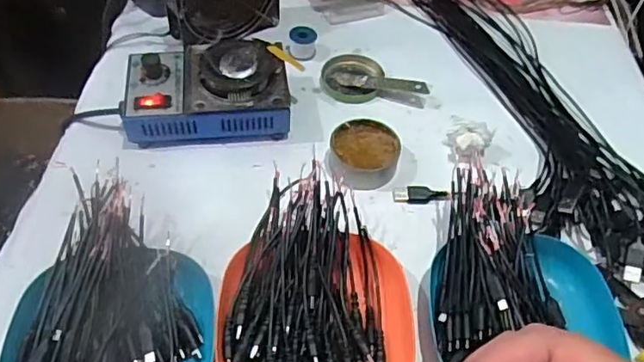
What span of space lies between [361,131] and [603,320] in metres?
0.250

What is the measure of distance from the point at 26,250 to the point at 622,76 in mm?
617

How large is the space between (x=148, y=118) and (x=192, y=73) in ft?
0.201

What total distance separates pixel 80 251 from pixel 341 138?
239mm

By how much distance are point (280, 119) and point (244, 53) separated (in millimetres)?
70

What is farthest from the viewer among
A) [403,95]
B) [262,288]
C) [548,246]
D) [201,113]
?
[403,95]

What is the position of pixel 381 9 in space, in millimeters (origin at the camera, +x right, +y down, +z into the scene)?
(72, -206, 673)

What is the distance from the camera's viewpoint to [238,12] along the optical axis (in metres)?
0.605

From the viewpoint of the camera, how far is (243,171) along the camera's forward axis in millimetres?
520

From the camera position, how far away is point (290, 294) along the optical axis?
406 millimetres

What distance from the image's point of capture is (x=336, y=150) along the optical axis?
0.496 metres

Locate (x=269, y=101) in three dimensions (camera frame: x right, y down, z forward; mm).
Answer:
(-48, -73, 512)

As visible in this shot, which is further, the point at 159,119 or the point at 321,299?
the point at 159,119

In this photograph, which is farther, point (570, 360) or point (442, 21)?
point (442, 21)

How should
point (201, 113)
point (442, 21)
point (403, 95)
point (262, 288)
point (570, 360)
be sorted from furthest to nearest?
1. point (442, 21)
2. point (403, 95)
3. point (201, 113)
4. point (262, 288)
5. point (570, 360)

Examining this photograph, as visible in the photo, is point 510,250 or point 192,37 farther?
point 192,37

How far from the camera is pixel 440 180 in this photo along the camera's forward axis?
516 mm

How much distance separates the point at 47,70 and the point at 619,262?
2.779 ft

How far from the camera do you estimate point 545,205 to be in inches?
19.46

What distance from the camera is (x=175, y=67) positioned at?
535mm

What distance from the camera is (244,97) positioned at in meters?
0.521

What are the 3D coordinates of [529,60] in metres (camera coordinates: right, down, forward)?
(0.230, -0.133, 0.618)

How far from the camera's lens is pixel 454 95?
1.934ft
